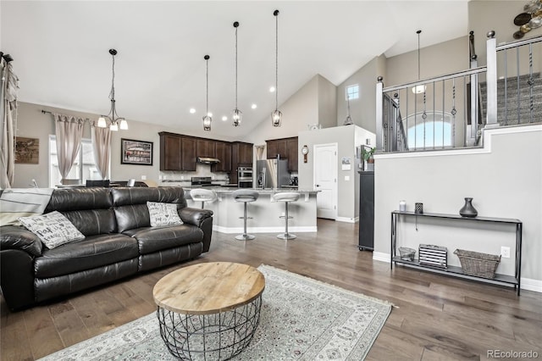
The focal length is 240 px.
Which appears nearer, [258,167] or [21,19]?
[21,19]

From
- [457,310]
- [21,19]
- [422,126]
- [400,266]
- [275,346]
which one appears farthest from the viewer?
[422,126]

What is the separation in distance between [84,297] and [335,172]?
5.74m

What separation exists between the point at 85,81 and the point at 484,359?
7.31 meters

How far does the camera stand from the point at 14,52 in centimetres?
427

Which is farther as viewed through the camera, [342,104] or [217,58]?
[342,104]

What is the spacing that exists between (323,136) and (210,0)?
4.11 m

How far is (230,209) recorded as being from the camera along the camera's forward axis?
5.03 metres

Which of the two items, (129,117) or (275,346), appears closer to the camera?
(275,346)

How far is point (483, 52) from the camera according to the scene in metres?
5.05

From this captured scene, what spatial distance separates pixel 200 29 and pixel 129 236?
4321mm

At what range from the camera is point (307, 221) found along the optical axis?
5148mm

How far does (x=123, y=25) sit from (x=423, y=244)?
596 centimetres

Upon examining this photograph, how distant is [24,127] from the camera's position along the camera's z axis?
5.23 metres

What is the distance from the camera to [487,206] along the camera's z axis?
8.89 ft

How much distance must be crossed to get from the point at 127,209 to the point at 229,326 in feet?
7.63

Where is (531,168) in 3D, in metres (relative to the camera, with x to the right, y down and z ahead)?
(2.67, -0.13, 2.49)

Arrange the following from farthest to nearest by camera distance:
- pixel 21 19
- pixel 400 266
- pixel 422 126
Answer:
pixel 422 126, pixel 21 19, pixel 400 266

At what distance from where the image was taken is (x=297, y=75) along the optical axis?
741cm

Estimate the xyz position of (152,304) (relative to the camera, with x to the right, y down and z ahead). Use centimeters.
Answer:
(-108, 114, 222)

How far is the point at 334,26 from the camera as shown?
5.82m

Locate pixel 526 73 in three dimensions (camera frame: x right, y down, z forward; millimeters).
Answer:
(4954, -2079, 4707)

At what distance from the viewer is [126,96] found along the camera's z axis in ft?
19.6
